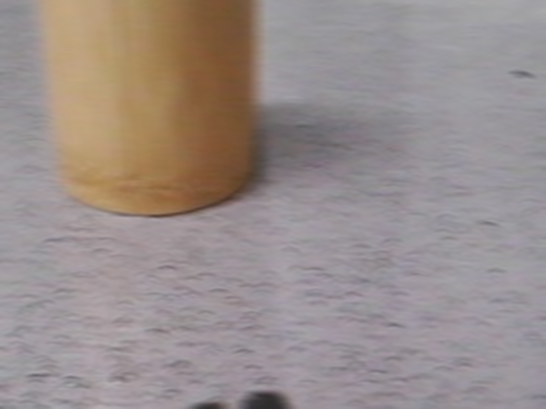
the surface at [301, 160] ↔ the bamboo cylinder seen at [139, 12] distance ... 108 mm
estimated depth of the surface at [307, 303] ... 289 mm
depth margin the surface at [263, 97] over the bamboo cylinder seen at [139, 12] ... 149 mm
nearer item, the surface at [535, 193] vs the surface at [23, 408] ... The surface at [23, 408]
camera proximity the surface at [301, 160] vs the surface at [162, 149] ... The surface at [162, 149]
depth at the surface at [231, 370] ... 257 mm
